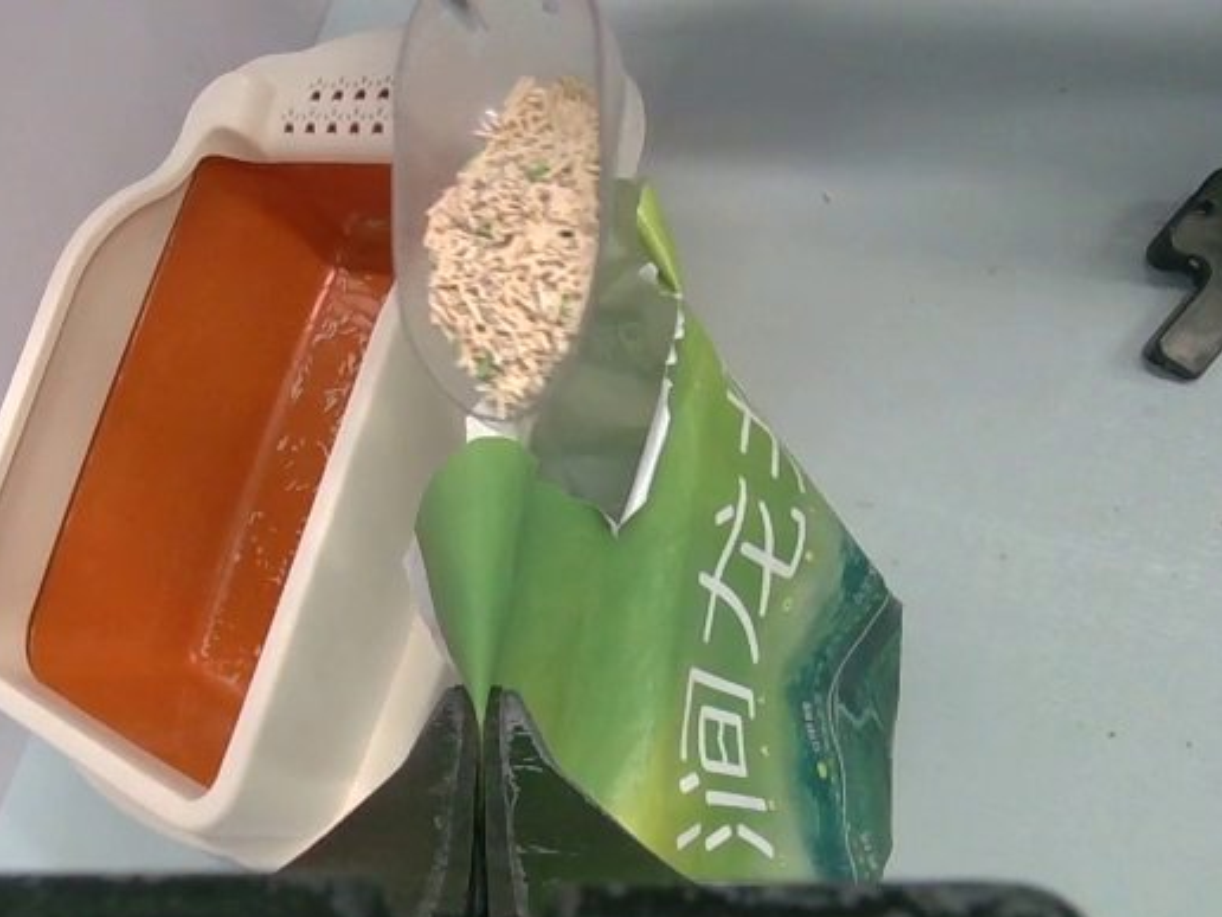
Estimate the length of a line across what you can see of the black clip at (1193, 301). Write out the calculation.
Physical span ~ 7.0 cm
Edges: (1193, 195), (1193, 380)
Span in pixels = 380 - 195 = 185 px
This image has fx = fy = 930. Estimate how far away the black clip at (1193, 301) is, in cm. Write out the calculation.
Depth = focal length * physical span / span in pixels = 930 * 7.0 / 185 = 35.2 cm
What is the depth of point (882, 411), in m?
0.408
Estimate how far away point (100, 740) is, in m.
0.384
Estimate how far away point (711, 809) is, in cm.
20.9
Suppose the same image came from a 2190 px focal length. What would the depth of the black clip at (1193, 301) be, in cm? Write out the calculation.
Depth = focal length * physical span / span in pixels = 2190 * 7.0 / 185 = 82.9 cm
